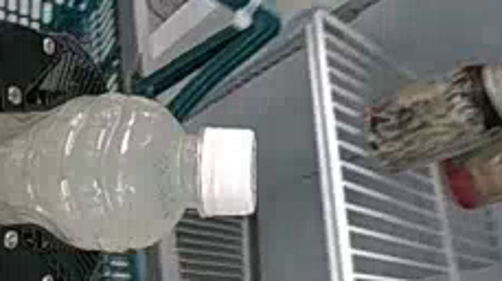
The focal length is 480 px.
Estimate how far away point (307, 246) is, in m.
0.817
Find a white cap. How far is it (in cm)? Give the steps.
Position in the image: (229, 143)
Edges: (227, 130), (227, 214)
Apparent span = 214 - 130 = 84 px
Real span ≈ 2.7 cm
Distance = focal length · real span / apparent span = 480 · 2.7 / 84 = 15.4 cm
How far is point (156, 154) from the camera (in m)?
0.154
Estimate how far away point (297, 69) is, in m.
0.506
